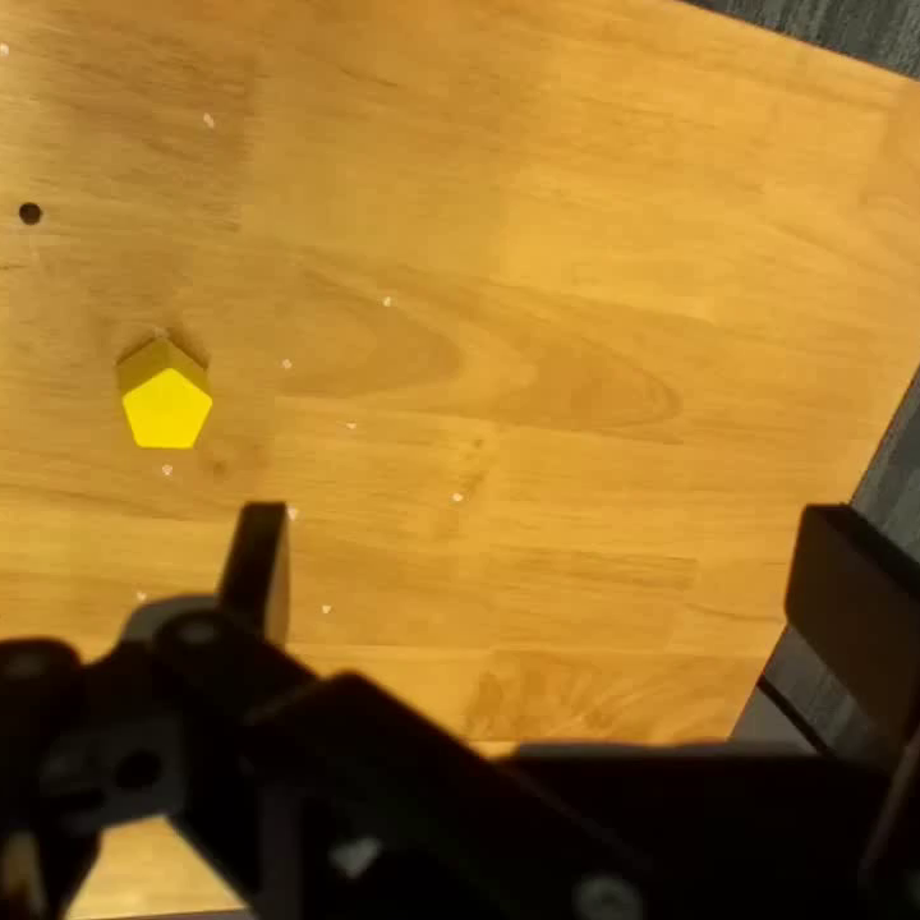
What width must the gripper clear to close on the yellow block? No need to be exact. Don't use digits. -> Four centimetres
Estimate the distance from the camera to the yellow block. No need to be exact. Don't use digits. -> Forty-two centimetres
